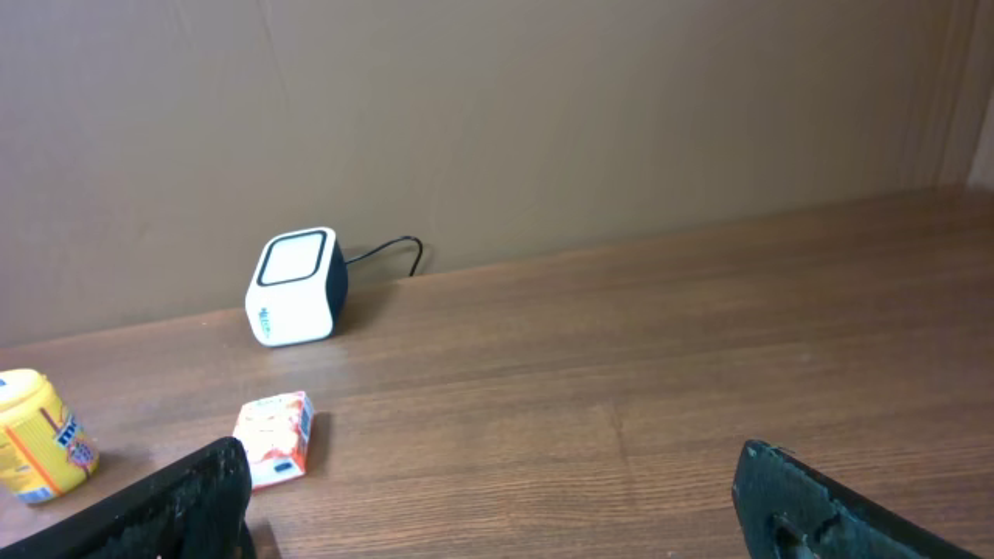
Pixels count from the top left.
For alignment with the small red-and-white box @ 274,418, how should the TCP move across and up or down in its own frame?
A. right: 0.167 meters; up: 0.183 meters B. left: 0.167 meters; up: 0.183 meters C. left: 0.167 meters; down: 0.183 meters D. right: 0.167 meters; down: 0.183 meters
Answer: C.
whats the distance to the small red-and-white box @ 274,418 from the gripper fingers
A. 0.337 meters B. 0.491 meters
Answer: A.
